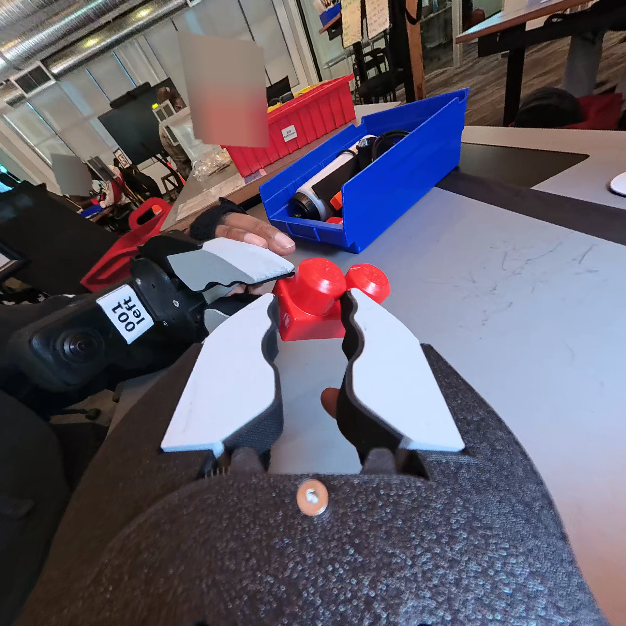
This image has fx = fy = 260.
measured distance point [244, 523] to point [472, 3] (cm): 650.3
measured distance point [12, 143] to point [51, 404] (cm): 722.7
measured distance point [571, 124] to point [477, 387] (cm): 186.3
camera proximity point [12, 143] vs point [244, 523]: point [244, 523]
far object point [51, 404] vs point [477, 387]: point [51, 404]
point [472, 3] observed depth (cm): 391.2
deeper of point [607, 532] and point [571, 124]: point [571, 124]
